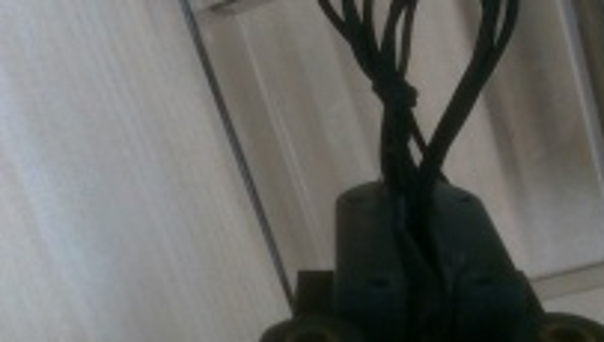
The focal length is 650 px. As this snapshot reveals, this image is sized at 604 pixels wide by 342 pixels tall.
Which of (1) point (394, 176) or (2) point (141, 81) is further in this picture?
(2) point (141, 81)

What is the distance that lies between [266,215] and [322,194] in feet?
0.052

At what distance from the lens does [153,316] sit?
18.0 centimetres

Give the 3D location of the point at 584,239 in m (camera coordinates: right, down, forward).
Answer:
(0.075, 0.018, 0.167)

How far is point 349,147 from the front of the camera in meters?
0.166

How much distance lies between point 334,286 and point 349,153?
0.285ft

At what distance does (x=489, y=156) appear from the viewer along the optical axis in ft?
0.537

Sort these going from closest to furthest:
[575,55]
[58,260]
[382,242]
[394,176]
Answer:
[382,242] → [394,176] → [575,55] → [58,260]

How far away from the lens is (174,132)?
0.168 metres

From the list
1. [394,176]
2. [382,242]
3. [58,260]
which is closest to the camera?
[382,242]

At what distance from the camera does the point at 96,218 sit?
174 millimetres

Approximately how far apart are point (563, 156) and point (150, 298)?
117 mm

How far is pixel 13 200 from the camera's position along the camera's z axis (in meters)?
0.174

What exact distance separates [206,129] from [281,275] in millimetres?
44

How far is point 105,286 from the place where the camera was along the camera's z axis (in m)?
0.179

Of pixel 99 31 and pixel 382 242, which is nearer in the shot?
pixel 382 242

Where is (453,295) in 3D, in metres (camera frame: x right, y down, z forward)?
(0.019, 0.015, 0.078)

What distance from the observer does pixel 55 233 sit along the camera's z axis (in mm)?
176

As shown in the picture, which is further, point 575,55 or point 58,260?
point 58,260

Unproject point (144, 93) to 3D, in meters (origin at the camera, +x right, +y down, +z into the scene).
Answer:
(-0.039, -0.019, 0.166)

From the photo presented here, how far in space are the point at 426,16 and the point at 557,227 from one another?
65 mm

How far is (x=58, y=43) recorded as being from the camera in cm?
16.4
